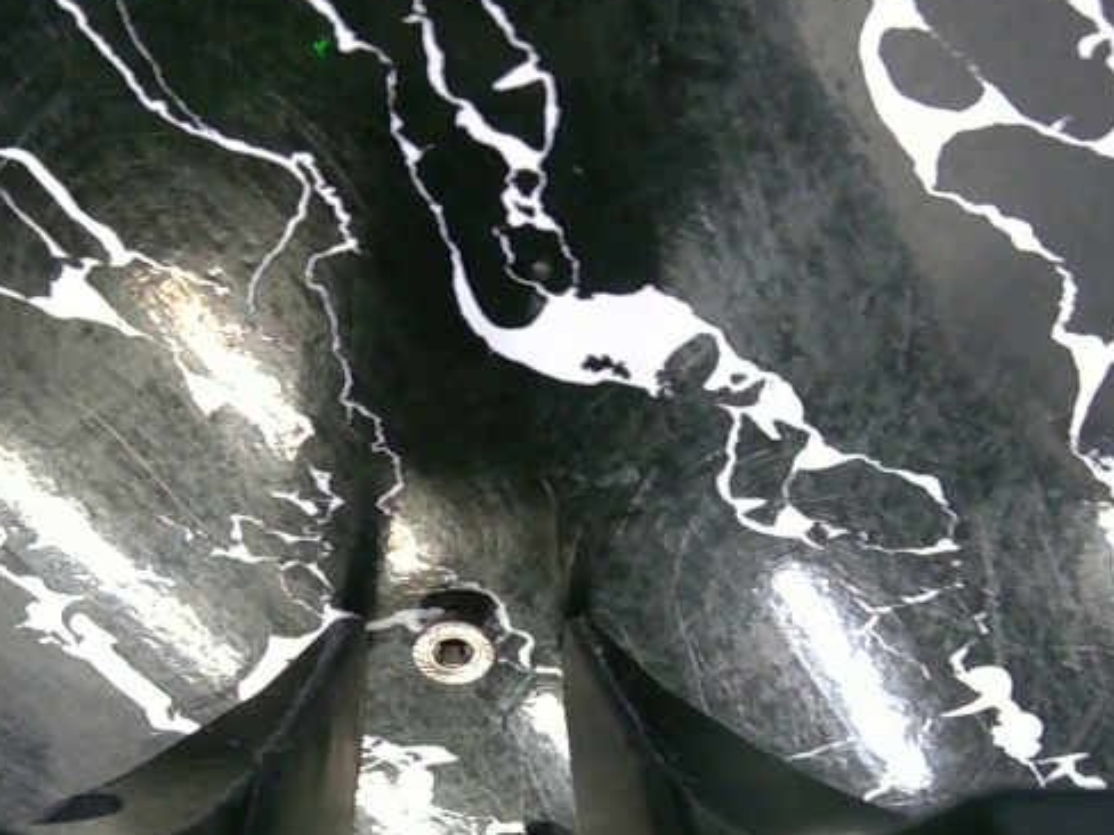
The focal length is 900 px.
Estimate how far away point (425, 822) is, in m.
0.180
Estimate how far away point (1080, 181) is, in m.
0.110
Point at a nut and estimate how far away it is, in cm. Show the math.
Position in the image: (455, 651)
Opposite edges: (414, 652), (494, 652)
Span in pixels = 494 − 414 = 80 px
Actual span ≈ 1.3 cm
Distance = focal length × actual span ÷ span in pixels = 900 × 1.3 ÷ 80 = 14.6 cm
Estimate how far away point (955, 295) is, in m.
0.118
